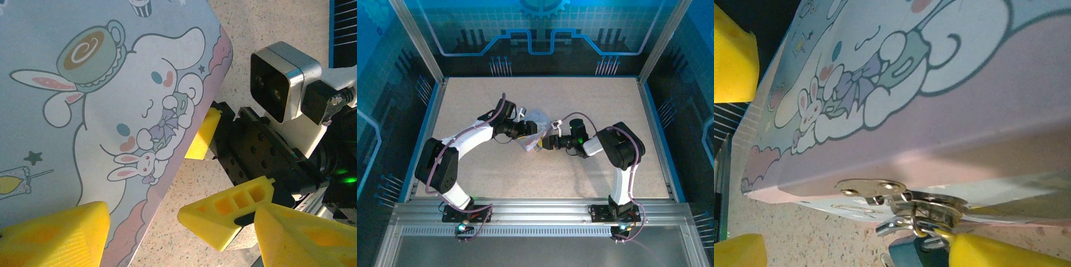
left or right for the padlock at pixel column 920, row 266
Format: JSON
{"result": "right"}
